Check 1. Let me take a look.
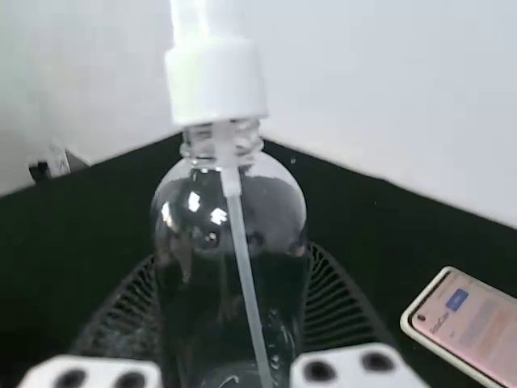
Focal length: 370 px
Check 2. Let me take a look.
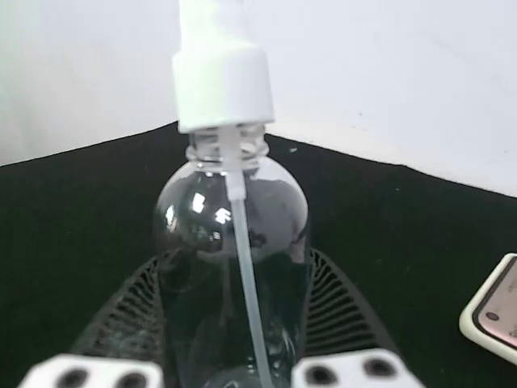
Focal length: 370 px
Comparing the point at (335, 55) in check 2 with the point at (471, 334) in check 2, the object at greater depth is the point at (335, 55) in check 2.
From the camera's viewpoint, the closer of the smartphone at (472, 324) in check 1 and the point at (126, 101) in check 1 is the smartphone at (472, 324) in check 1.
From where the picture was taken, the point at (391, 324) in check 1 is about 25.8 cm away.
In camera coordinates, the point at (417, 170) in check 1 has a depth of 43.9 cm.
